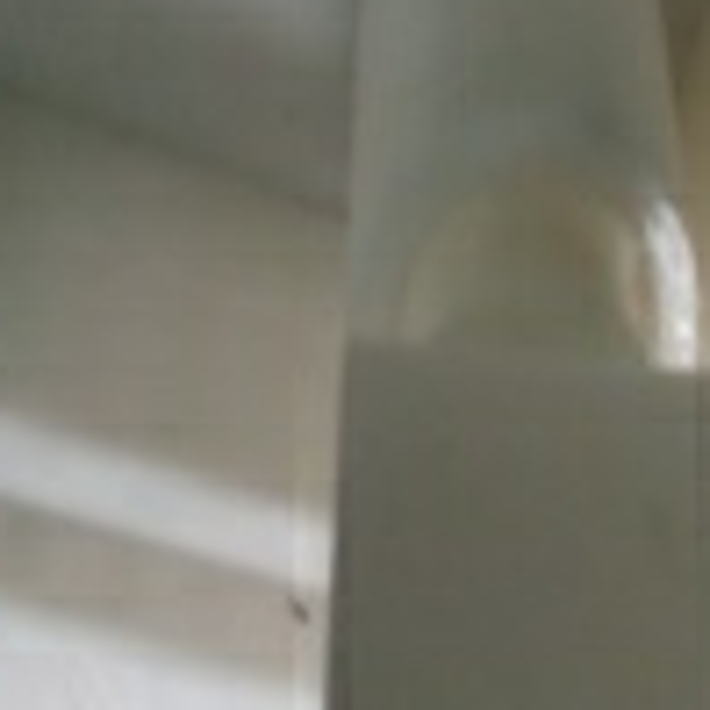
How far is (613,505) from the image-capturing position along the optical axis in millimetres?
81

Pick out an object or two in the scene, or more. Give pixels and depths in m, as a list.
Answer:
- leg (541,369): 0.085 m

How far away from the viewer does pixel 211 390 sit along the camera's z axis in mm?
117

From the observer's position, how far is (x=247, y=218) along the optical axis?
0.416ft

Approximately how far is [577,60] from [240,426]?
0.136 feet

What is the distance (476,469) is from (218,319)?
45mm

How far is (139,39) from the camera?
0.12 meters

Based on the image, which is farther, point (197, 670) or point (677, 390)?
point (197, 670)

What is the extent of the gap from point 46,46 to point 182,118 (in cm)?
1.4

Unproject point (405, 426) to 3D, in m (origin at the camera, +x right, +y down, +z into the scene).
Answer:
(0.004, 0.003, 0.084)

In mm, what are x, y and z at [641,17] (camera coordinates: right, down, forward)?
(27, -18, 104)

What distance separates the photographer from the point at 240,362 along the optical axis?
12.0cm

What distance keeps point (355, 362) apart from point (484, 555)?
0.53 inches

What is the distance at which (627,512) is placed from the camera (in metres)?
0.08

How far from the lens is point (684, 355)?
10.0cm

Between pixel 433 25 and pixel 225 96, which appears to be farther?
pixel 225 96

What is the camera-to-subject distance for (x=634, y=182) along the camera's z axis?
0.09 meters
